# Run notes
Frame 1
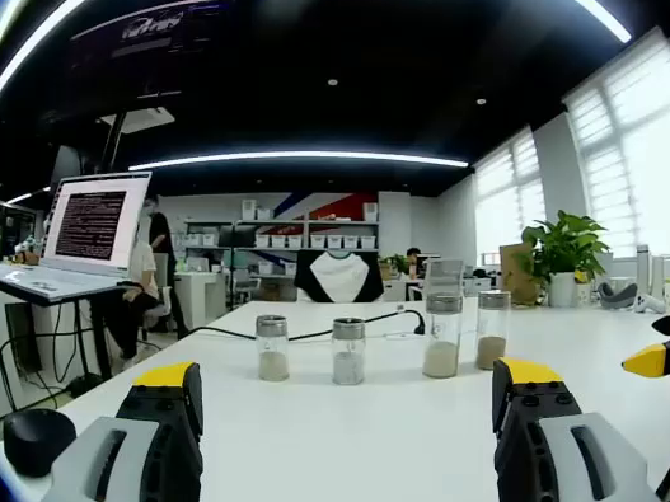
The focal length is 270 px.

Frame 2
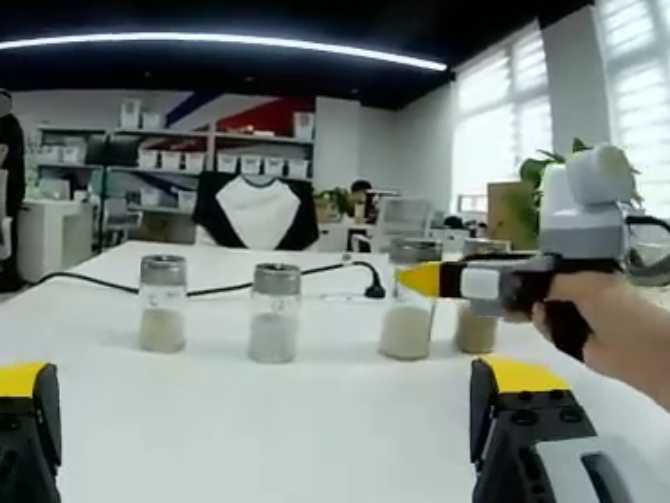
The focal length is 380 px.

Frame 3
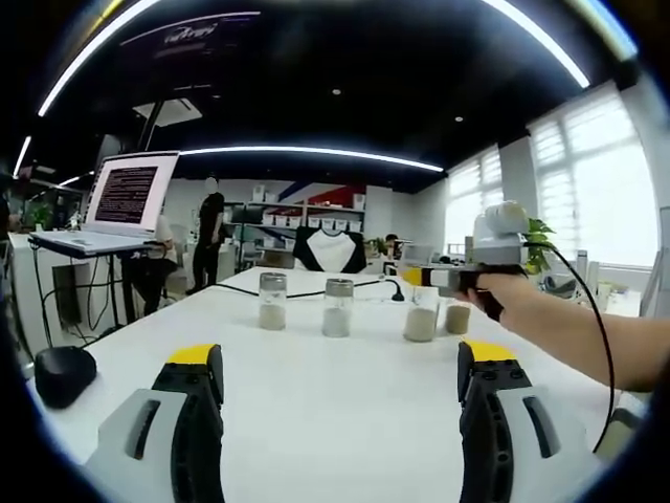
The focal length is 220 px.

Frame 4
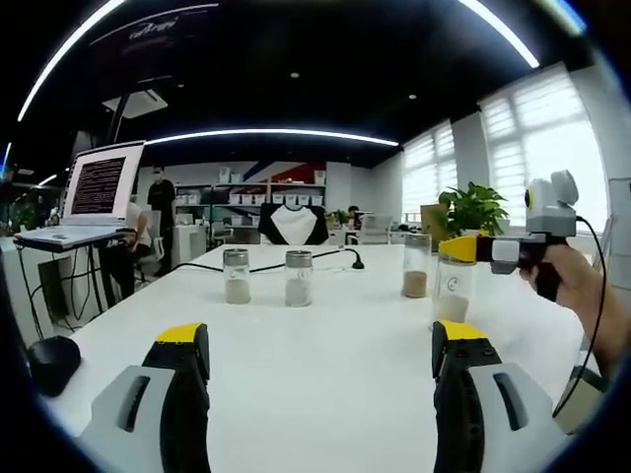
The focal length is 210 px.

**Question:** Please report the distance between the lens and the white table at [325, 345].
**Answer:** 0.21 metres

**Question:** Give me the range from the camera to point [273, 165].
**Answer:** 4.89 metres

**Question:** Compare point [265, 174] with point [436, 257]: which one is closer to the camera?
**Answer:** Point [436, 257]

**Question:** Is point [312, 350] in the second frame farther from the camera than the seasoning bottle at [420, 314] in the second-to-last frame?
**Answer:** Yes

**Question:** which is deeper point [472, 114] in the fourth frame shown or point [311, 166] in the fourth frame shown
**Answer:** Point [311, 166] in the fourth frame shown

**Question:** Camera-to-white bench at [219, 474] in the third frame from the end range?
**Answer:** 0.17 metres

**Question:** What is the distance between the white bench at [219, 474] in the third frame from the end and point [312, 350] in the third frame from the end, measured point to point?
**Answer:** 0.21 metres

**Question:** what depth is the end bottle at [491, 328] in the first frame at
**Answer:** 0.33 metres

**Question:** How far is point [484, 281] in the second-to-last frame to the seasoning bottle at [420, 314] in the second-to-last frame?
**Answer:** 0.13 metres

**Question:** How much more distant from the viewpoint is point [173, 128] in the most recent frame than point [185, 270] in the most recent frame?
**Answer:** 2.30 metres

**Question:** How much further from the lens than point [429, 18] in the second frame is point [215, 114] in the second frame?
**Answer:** 1.67 metres

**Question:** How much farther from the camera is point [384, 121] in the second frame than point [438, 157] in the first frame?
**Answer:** 1.37 metres

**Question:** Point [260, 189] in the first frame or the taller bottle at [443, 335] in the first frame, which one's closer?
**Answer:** The taller bottle at [443, 335] in the first frame

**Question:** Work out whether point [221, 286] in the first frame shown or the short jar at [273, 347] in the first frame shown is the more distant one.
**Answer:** Point [221, 286] in the first frame shown

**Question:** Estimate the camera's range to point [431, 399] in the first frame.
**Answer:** 0.27 metres

